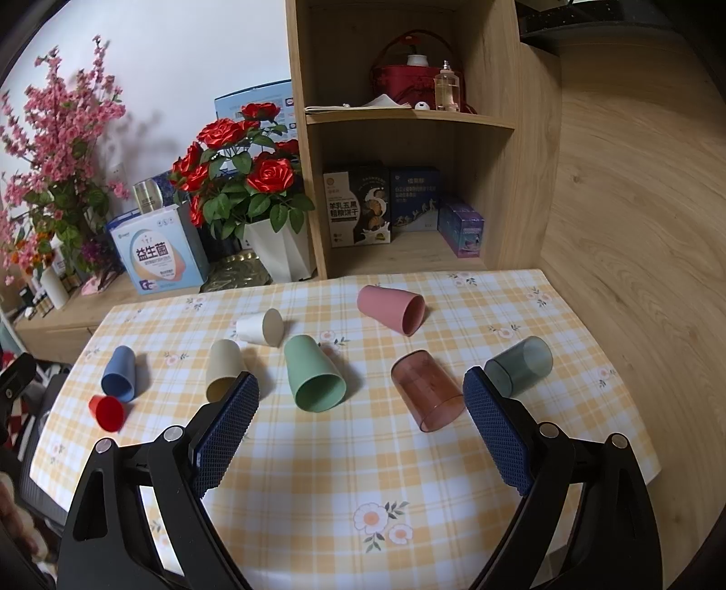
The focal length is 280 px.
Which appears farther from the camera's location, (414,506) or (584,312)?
(584,312)

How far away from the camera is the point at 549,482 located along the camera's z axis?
0.05 meters

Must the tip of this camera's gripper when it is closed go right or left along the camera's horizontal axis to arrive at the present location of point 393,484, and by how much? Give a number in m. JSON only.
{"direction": "right", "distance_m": 0.041}

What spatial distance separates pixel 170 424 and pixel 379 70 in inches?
34.50

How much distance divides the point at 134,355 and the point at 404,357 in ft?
1.73

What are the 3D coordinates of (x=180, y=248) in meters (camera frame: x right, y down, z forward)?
(-0.474, -0.141, 0.636)

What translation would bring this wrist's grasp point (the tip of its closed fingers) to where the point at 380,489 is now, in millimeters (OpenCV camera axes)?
(25, 182, 145)

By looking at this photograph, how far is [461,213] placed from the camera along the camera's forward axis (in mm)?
684

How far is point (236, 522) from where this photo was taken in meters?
0.23

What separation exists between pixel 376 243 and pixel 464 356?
470 mm

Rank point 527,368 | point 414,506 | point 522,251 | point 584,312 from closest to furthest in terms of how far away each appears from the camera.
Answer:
point 414,506, point 527,368, point 584,312, point 522,251

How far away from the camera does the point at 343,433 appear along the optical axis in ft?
1.11

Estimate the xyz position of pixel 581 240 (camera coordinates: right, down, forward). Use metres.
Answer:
(0.464, -0.127, 0.434)

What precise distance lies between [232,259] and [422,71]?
758mm

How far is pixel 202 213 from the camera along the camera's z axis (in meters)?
0.49

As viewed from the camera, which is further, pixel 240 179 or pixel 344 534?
pixel 240 179

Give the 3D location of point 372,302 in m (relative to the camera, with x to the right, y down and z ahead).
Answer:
(0.025, 0.002, 0.482)

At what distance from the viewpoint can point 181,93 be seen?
23.11 inches

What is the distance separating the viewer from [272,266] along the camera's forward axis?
24.63 inches

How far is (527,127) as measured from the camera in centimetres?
41.5

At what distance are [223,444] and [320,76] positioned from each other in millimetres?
859

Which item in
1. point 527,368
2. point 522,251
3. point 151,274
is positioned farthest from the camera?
point 151,274

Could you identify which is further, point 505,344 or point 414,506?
point 505,344

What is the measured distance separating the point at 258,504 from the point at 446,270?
63.2cm

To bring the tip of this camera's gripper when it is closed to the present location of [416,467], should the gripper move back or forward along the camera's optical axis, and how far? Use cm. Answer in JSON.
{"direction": "forward", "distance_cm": 16.4}

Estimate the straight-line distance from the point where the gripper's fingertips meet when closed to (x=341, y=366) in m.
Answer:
0.31

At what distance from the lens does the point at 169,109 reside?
612 millimetres
